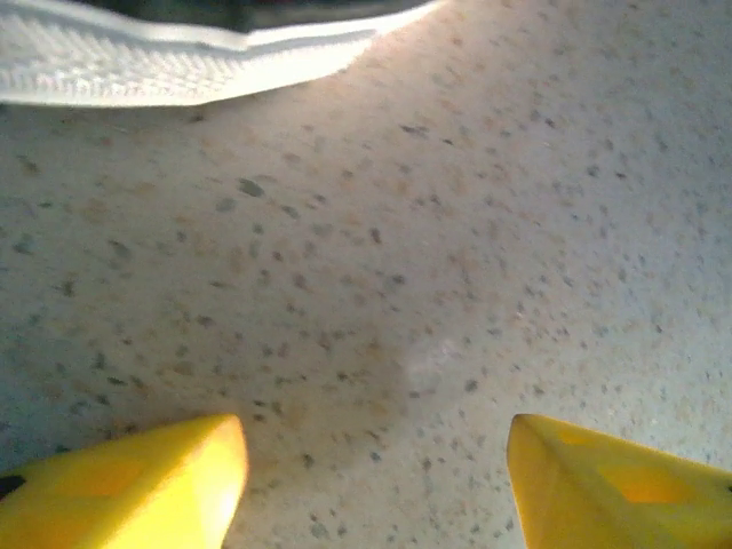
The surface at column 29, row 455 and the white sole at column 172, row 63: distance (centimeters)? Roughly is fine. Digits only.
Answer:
7
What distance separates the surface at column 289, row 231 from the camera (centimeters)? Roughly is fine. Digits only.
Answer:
9
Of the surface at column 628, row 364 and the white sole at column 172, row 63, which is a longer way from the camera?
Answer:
surface at column 628, row 364
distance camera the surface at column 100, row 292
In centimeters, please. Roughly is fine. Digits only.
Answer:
8
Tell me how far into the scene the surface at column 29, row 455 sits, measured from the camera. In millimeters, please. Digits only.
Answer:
78
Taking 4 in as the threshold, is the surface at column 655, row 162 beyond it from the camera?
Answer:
Yes
